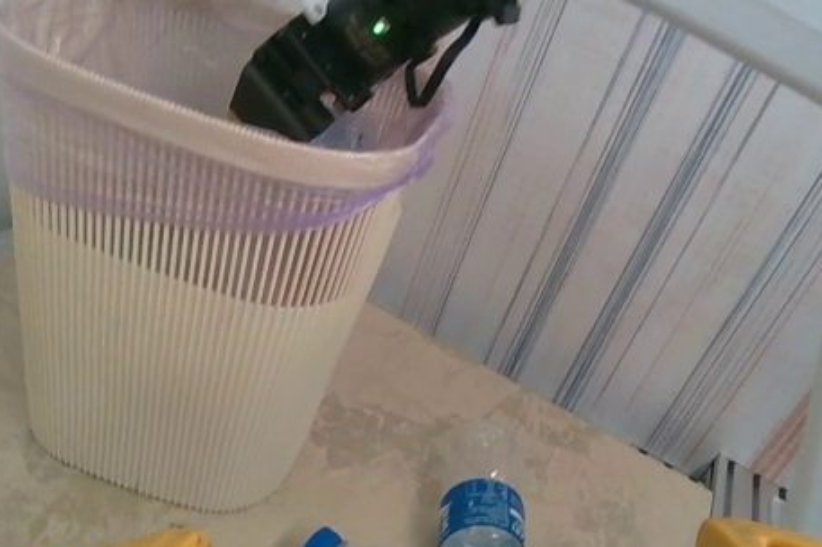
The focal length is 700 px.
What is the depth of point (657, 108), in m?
0.679
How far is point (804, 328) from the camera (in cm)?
69.7
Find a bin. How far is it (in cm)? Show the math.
Location: (180, 267)
Opposite edges: (6, 158), (355, 317)
Apparent size = √((355 − 6)² + (317 − 158)²) = 384 px
Real size ≈ 21.7 cm
Depth = focal length × real size / apparent size = 700 × 21.7 / 384 = 39.6 cm
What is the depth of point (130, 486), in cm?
49.6
